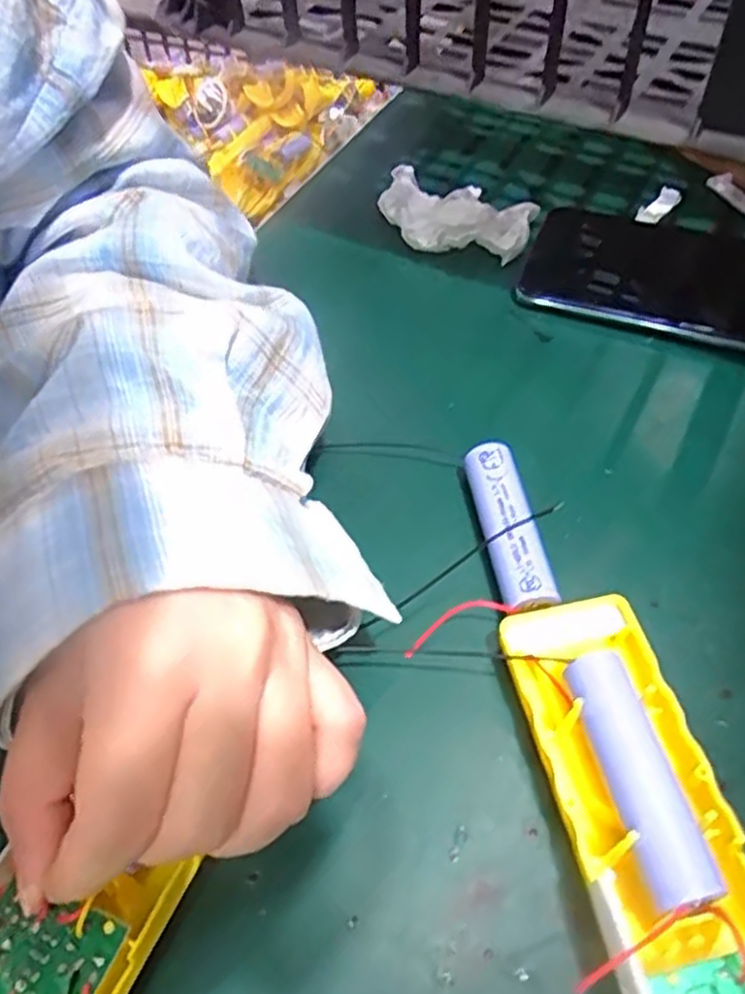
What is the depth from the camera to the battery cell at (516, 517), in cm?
26.4
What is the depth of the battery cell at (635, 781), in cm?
20.1
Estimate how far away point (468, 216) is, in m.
0.351
